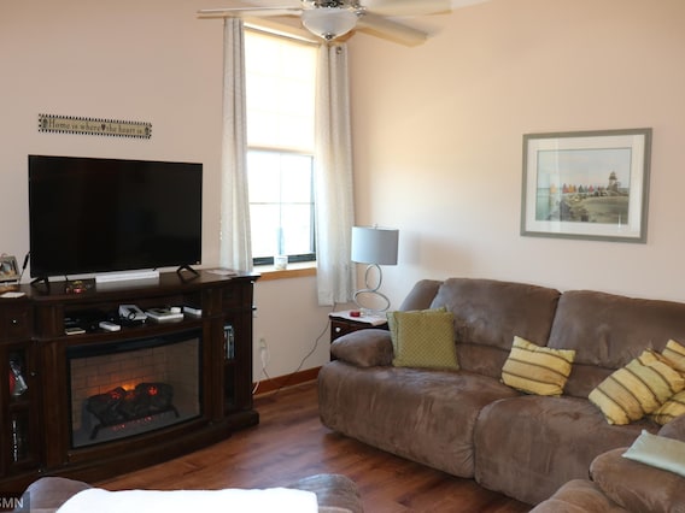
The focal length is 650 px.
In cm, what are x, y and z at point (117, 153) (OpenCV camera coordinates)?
(-139, -64, 398)

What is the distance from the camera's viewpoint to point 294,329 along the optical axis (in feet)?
16.7

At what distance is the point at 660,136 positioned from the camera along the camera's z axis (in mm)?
3789

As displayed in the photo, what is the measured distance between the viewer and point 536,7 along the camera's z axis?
4236 mm

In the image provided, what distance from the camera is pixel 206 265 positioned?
4501 mm

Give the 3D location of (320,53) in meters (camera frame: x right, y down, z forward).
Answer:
(-0.18, -1.60, 5.08)

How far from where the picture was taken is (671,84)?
373cm

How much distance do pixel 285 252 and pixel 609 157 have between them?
2435 mm

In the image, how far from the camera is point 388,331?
4.30 metres

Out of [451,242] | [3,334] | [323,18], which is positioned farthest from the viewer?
[451,242]

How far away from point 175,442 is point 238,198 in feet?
5.58

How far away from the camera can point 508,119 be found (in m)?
4.45

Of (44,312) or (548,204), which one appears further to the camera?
(548,204)

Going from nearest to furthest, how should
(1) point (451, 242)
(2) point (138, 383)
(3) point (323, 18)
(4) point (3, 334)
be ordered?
(3) point (323, 18), (4) point (3, 334), (2) point (138, 383), (1) point (451, 242)

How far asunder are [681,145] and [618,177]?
0.39m

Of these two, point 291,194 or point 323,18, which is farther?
point 291,194

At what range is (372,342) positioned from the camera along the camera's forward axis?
4.10 m

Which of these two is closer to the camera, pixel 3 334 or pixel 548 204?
pixel 3 334

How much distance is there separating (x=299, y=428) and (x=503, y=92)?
105 inches

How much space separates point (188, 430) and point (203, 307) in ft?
2.43

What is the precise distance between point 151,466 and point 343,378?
48.2 inches

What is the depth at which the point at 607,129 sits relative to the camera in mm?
3989

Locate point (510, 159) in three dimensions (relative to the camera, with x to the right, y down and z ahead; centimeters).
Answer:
(116, -67, 446)
